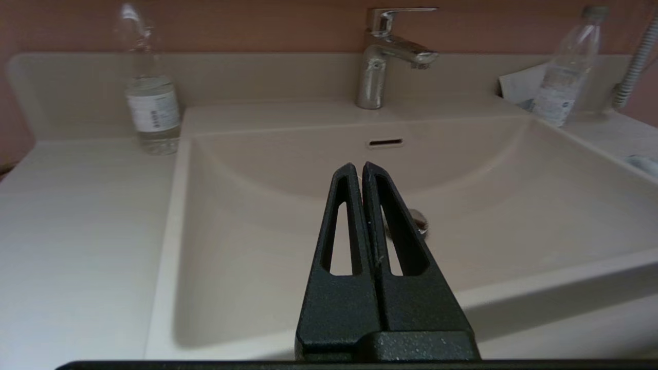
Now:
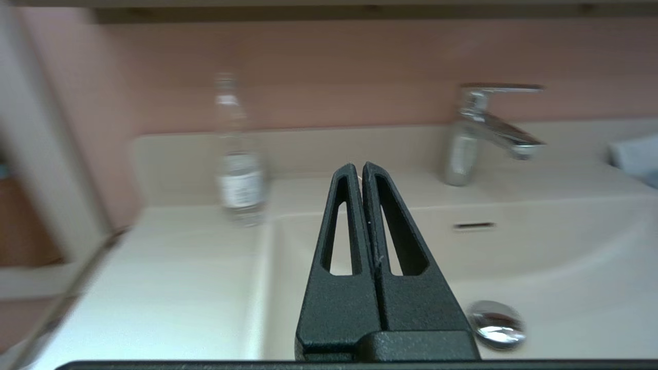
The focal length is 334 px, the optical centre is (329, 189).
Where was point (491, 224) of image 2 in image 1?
[401, 141]
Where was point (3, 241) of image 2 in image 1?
out of view
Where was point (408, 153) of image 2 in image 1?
[324, 81]
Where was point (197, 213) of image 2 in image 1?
[103, 146]
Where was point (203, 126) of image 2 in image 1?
[101, 44]
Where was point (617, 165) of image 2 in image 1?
[502, 95]
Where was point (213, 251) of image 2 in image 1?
[124, 177]
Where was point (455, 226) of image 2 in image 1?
[369, 143]
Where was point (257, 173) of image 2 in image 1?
[169, 96]
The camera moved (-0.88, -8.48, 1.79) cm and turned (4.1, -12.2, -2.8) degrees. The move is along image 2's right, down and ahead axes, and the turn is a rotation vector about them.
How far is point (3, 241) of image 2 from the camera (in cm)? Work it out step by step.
Match in image 1: out of view, so can't triangulate
Depth by eye ≈ 59.1 cm
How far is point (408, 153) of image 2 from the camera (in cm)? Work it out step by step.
Match in image 1: (324, 81)
Lens distortion: small
Corrected for the turn = (324, 81) rotated by (-4.1, 12.2, 2.8) degrees = (400, 107)
Disparity in y = 107 - 153 = -46 px
Pixels from centre = 107 - 189 = -82 px
Depth = (focal length · move down - pixels from centre · move ahead) / disparity = (334 · (-8.48) - (-82) · 1.79) / (-46) = (-2832.32 - (-146.78)) / (-46) = -2685.54 / (-46) = 58.4 cm
